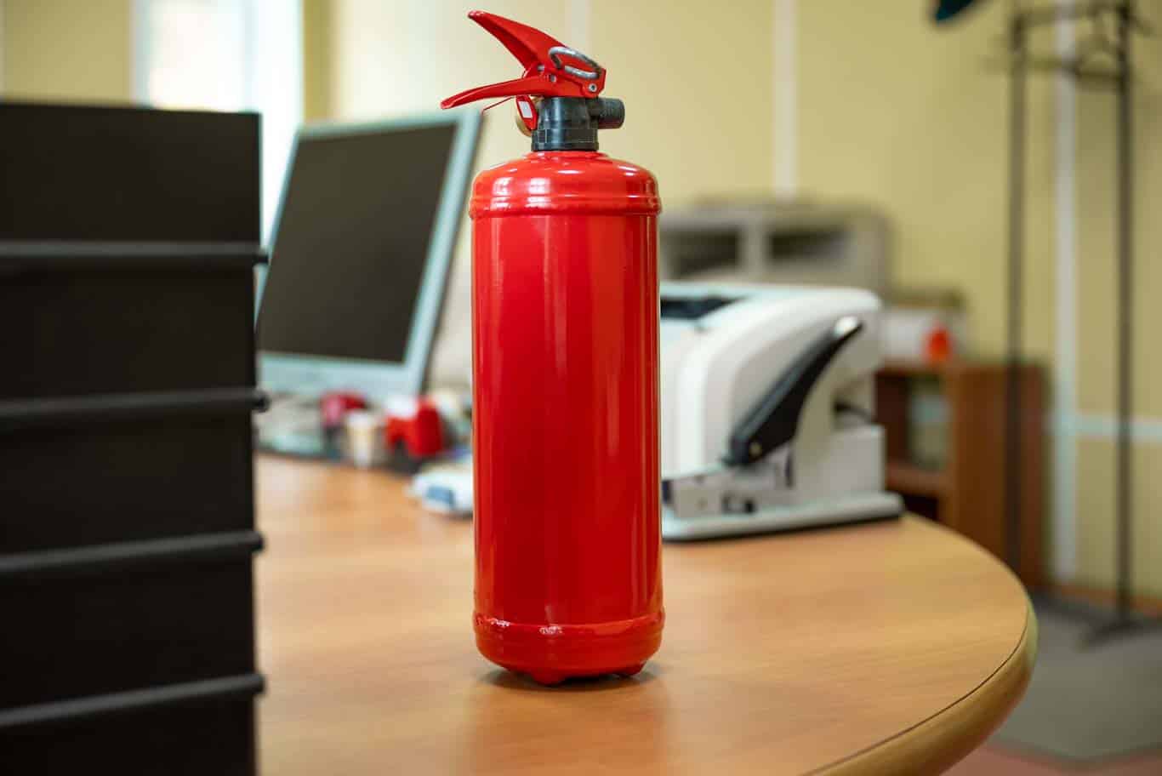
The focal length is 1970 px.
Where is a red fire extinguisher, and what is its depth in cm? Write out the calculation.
Location: (566, 382)
Edge pixels: (552, 38), (571, 675)
Size in the image = √((571 − 552)² + (675 − 38)²) = 637 px
True size ≈ 38.5 cm
Depth = focal length × true size / size in the image = 1970 × 38.5 / 637 = 119.1 cm
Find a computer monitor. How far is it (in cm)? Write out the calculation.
Location: (362, 254)
Edge pixels: (314, 394), (413, 117)
Size in the image = √((413 − 314)² + (394 − 117)²) = 294 px
True size ≈ 30.2 cm
Depth = focal length × true size / size in the image = 1970 × 30.2 / 294 = 202.4 cm
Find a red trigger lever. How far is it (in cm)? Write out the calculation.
Location: (537, 69)
Edge pixels: (441, 102), (605, 79)
Size in the image = √((605 − 441)² + (102 − 79)²) = 166 px
True size ≈ 10.0 cm
Depth = focal length × true size / size in the image = 1970 × 10.0 / 166 = 118.7 cm
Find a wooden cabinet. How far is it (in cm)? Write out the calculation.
Location: (969, 452)
Edge pixels: (918, 364), (1041, 579)
Size in the image = √((1041 − 918)² + (579 − 364)²) = 248 px
True size ≈ 47.1 cm
Depth = focal length × true size / size in the image = 1970 × 47.1 / 248 = 374.1 cm
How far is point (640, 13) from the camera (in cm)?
485.0
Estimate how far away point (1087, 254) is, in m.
3.75
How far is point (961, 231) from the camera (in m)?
4.01
